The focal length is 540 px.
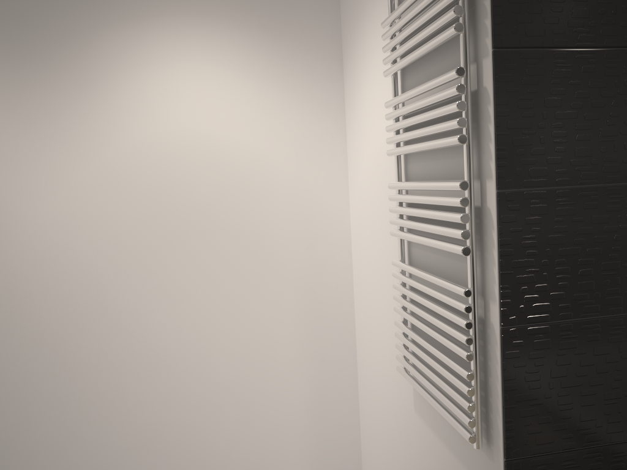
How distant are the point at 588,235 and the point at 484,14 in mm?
501

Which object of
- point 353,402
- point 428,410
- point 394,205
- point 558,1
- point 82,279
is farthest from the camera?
point 353,402

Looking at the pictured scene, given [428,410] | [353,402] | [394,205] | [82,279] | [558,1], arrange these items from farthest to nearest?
[353,402] → [82,279] → [394,205] → [428,410] → [558,1]

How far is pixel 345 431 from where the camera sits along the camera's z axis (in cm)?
231

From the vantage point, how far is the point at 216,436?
7.26 ft

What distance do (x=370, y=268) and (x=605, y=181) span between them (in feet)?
3.28

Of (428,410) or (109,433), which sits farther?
(109,433)

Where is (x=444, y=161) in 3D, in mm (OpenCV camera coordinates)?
(319, -136, 1317)

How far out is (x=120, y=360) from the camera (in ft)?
6.98

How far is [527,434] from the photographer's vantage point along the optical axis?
113cm

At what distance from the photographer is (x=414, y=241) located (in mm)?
1410

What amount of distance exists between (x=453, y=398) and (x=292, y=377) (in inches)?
40.2

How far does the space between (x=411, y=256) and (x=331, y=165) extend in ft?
2.49

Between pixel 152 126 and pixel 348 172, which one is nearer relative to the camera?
pixel 152 126

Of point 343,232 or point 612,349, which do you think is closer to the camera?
point 612,349

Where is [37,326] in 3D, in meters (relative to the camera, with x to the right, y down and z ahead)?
(-1.05, 0.42, 2.06)

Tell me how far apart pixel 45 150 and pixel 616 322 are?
1.93 metres

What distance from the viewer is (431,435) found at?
59.8 inches

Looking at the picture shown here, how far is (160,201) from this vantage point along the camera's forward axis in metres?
2.12

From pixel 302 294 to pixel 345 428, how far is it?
61 centimetres

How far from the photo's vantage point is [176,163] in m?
2.12

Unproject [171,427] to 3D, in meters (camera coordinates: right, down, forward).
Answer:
(-0.57, 0.84, 2.18)

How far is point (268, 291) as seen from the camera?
87.3 inches
